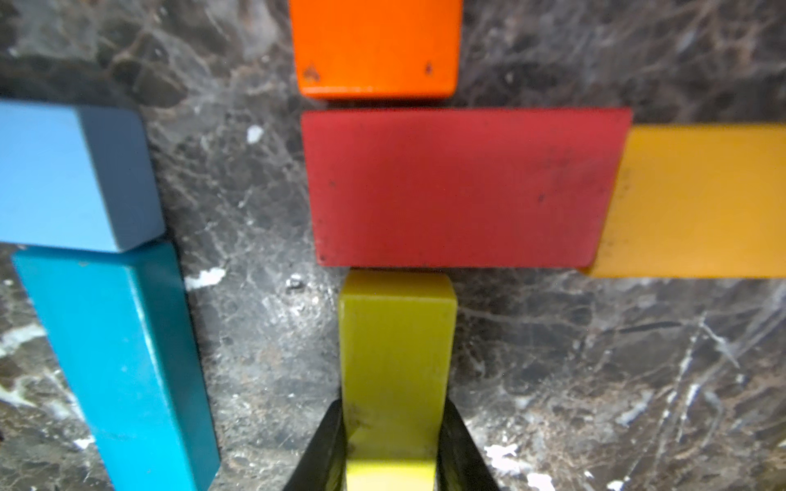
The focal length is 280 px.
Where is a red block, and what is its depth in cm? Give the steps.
Position in the image: (438, 188)
Edge pixels: (309, 189), (612, 187)
Size in the image = √((612 − 309)² + (189 − 187)²) = 303 px
True size ≈ 6.1 cm
Depth = focal length × true size ÷ size in the image = 280 × 6.1 ÷ 303 = 5.6 cm
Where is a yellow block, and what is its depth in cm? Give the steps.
Position in the image: (697, 210)
Edge pixels: (687, 126), (687, 277)
Size in the image = 277 − 126 = 151 px
True size ≈ 3.1 cm
Depth = focal length × true size ÷ size in the image = 280 × 3.1 ÷ 151 = 5.7 cm
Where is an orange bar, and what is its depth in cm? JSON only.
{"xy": [372, 50], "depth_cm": 4.9}
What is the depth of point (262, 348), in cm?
9.0
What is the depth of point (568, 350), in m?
0.086
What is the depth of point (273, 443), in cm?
10.6
